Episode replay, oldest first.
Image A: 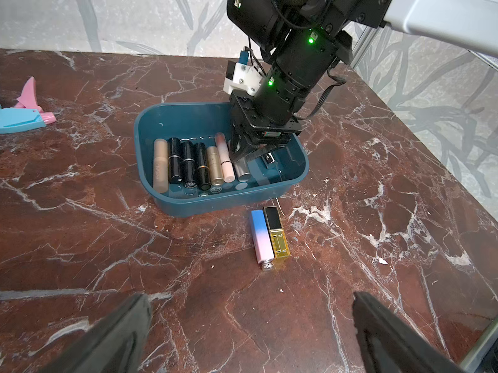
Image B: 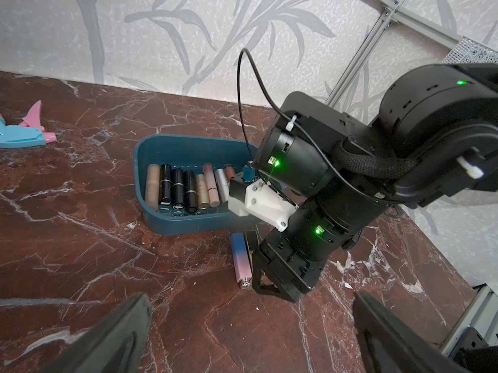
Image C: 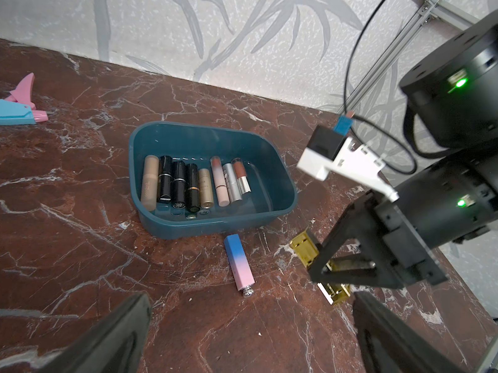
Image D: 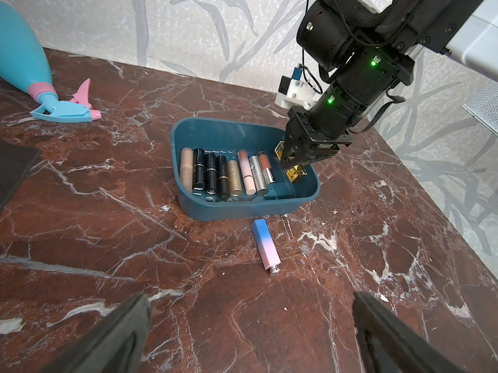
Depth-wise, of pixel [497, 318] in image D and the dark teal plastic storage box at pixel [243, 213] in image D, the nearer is the dark teal plastic storage box at pixel [243, 213] in image D.
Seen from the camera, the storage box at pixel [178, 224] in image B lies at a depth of 28.6 centimetres.
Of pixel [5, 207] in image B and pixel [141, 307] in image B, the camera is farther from pixel [5, 207] in image B.
